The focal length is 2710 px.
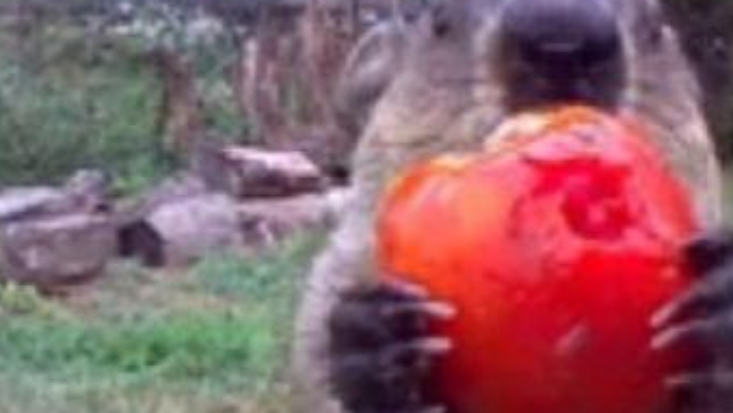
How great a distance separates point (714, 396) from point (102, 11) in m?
10.6

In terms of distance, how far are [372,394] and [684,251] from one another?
29 centimetres

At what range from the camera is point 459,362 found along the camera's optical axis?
7.62 feet

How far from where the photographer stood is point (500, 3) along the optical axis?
2.65m

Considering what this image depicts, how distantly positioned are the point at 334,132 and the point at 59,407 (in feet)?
20.2

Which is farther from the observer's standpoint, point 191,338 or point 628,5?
point 191,338

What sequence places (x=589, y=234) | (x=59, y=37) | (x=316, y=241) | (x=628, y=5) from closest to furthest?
(x=589, y=234) < (x=628, y=5) < (x=316, y=241) < (x=59, y=37)

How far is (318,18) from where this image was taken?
515 inches

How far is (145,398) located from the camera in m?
5.89

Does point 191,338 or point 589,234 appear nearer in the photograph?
point 589,234

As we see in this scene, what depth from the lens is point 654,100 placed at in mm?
2745

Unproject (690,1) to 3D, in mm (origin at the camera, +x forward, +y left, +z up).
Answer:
(16369, -1960, 1241)

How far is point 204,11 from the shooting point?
13386mm

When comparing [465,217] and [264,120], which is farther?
[264,120]

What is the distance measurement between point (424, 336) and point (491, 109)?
0.42m

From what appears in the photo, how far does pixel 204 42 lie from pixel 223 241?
11.7ft

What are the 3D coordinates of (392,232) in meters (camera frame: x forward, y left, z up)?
(2.38, -0.02, -0.02)

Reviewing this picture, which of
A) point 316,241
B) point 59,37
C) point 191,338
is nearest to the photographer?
point 191,338

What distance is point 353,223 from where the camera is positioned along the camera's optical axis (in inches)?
111

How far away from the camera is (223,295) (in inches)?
335

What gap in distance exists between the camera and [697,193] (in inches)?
106

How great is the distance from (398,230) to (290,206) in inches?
316

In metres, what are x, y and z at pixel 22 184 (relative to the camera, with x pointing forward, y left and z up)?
(10.94, 1.39, 0.09)
